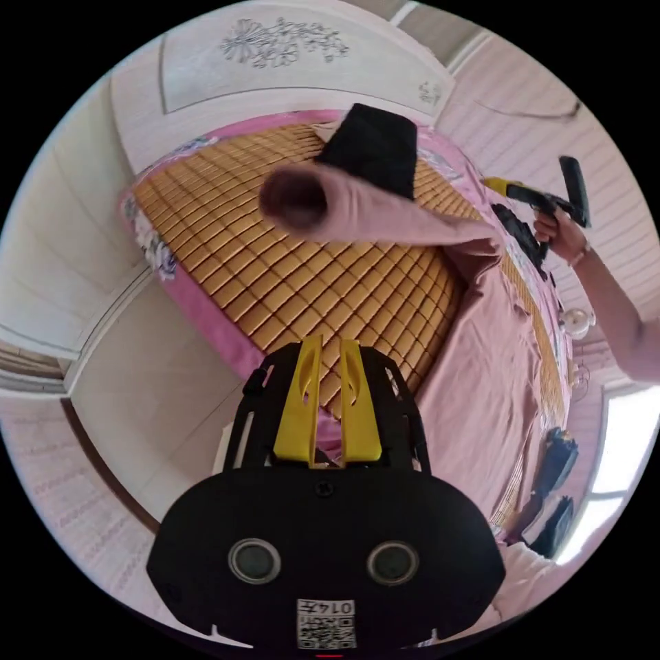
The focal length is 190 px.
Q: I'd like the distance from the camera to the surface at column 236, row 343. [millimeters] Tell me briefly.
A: Looks like 280 mm.
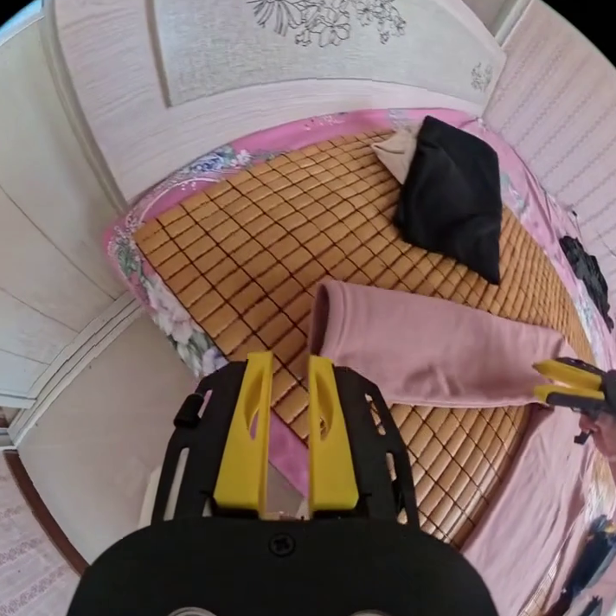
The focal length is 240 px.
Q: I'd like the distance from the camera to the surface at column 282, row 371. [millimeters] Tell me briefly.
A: Looks like 327 mm.
